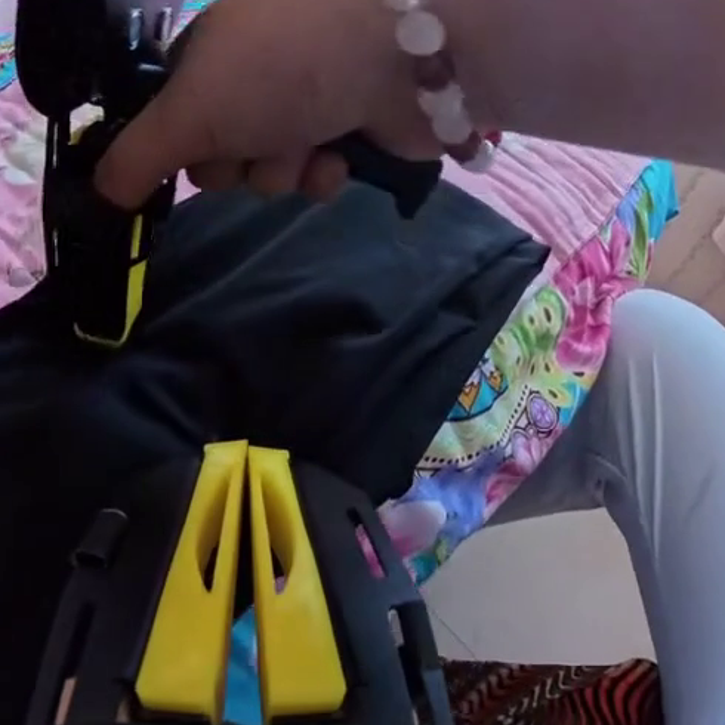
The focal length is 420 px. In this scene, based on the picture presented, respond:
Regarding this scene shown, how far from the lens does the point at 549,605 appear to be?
2.757 feet

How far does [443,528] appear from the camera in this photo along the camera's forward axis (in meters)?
0.272

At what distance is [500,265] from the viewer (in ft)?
1.055

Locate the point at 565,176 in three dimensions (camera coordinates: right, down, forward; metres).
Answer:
(0.255, -0.230, 0.473)

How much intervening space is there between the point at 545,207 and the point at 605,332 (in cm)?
13.5

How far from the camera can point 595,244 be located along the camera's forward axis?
425 mm

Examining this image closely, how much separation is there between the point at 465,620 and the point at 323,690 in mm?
892

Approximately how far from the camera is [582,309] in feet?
1.314

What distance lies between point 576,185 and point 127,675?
0.584m

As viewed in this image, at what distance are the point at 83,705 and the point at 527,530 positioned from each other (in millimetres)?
1054

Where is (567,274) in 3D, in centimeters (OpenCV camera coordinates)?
(19.8, -8.8, 38.7)

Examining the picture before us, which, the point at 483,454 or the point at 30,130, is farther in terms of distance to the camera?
the point at 30,130

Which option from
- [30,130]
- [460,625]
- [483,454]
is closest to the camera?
[483,454]

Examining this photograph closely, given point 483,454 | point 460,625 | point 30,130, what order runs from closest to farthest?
point 483,454 < point 30,130 < point 460,625

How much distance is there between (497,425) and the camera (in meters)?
0.307

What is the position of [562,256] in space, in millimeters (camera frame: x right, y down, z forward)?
(194, -105, 386)

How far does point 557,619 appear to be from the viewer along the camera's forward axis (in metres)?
0.828

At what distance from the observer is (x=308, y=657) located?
0.059 meters

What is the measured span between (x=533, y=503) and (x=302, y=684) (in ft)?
1.795

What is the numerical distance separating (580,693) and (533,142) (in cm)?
60.0

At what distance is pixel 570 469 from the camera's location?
445mm
